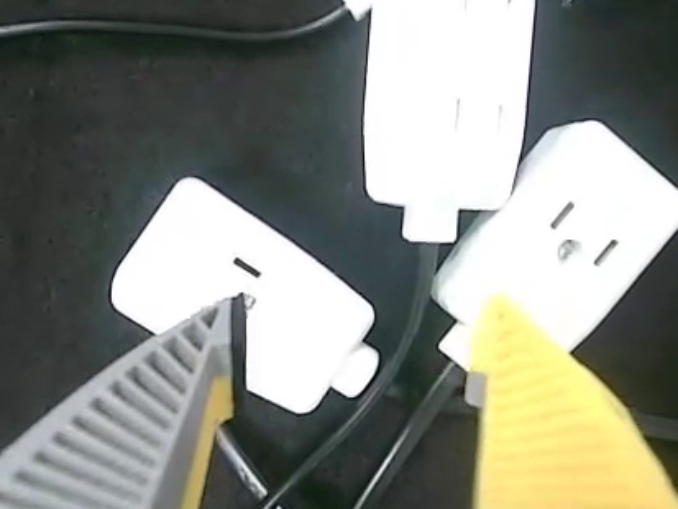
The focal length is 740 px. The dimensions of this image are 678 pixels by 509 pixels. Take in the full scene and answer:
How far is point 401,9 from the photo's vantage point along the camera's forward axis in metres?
0.143

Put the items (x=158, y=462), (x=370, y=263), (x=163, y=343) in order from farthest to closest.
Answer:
(x=370, y=263), (x=163, y=343), (x=158, y=462)

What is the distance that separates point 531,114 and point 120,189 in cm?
9.3

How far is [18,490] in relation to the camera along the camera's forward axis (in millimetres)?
85

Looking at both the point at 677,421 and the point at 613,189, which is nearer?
the point at 613,189

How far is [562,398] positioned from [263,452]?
81 millimetres

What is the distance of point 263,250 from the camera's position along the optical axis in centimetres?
14.4

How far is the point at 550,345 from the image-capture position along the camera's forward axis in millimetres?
121

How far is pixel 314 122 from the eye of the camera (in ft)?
0.537

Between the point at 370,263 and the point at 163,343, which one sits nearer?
the point at 163,343

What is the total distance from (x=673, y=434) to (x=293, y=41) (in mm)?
123

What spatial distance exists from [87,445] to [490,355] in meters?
0.061

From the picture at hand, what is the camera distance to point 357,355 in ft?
0.517

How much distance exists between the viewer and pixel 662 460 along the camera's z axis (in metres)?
0.181

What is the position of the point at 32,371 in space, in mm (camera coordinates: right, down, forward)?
(-67, 26, 161)

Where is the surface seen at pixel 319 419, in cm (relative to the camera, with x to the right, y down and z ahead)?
(-0.5, 3.7, 16.9)

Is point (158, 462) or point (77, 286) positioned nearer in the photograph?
point (158, 462)

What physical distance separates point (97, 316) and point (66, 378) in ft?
0.050

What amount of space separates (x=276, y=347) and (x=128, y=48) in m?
0.072

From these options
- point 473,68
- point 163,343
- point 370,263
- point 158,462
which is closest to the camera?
point 158,462

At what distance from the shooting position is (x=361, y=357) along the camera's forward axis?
0.159m

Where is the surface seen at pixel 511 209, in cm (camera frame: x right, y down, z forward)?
(3.5, -0.9, 15.4)

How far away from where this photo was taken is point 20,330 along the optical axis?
160 millimetres
